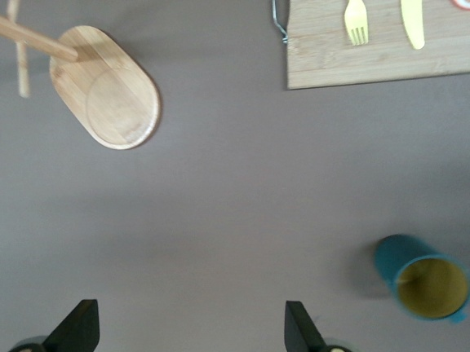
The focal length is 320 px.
- Would a leftward sideways sweep of the gripper, in the camera's view, be the direction that could clip the cup?
(1) no (2) yes
- (1) no
- If the right half of the photo were blacked out, could you still see the cup?
(1) yes (2) no
- (2) no
